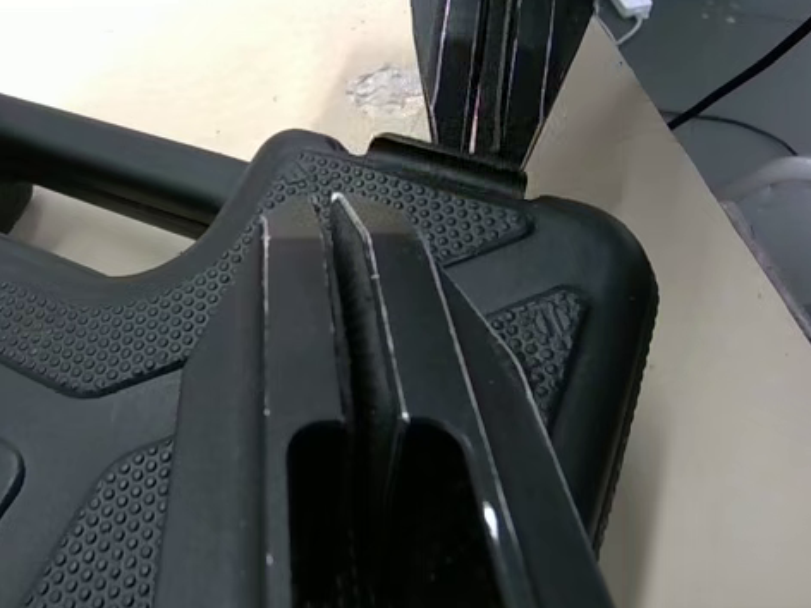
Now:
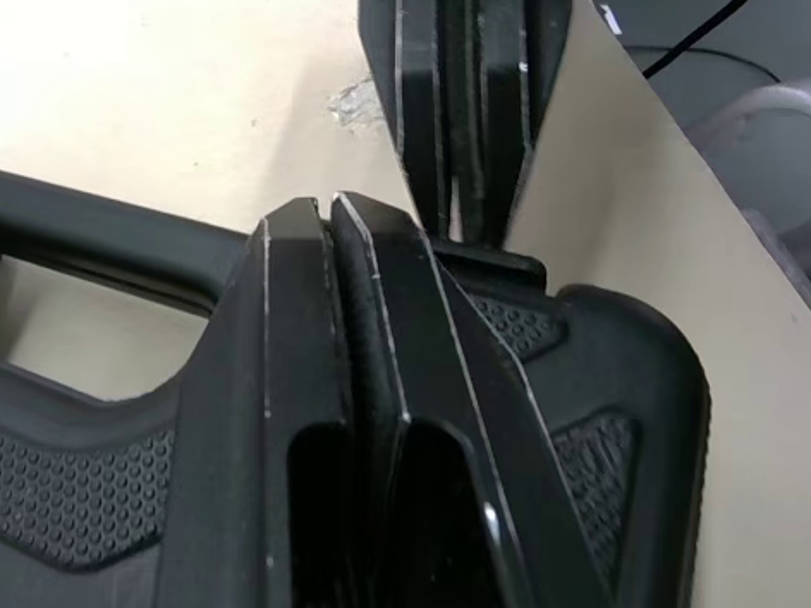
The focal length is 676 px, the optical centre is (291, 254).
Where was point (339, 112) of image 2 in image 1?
[355, 95]
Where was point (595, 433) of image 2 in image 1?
[548, 305]
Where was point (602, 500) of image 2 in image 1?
[549, 356]
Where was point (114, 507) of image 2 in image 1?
[119, 346]
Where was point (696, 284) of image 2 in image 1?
[676, 272]
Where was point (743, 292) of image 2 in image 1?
[719, 283]
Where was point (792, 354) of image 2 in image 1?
[762, 340]
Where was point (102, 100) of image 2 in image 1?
[136, 76]
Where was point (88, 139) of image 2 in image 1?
[120, 109]
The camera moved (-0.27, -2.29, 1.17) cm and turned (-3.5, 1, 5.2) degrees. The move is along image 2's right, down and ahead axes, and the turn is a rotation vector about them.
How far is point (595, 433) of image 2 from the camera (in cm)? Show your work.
Same point in image 1: (548, 305)
Lens distortion: small
Without the rotation = (548, 305) rotated by (3.5, -1, -5.2) degrees = (536, 241)
Disparity in y = 241 - 433 = -192 px
Pixels from centre = 241 - 254 = -13 px
Depth = (focal length * move down - pixels from centre * move ahead) / disparity = (676 * (-2.29) - (-13) * 1.17) / (-192) = (-1548.04 - (-15.21)) / (-192) = -1532.83 / (-192) = 8.0 cm
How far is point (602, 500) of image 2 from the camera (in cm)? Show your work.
Same point in image 1: (549, 356)
Lens distortion: small
Without the rotation = (549, 356) rotated by (3.5, -1, -5.2) degrees = (540, 291)
Disparity in y = 291 - 500 = -209 px
Pixels from centre = 291 - 254 = 37 px
Depth = (focal length * move down - pixels from centre * move ahead) / disparity = (676 * (-2.29) - 37 * 1.17) / (-209) = (-1548.04 - 43.29) / (-209) = -1591.33 / (-209) = 7.6 cm
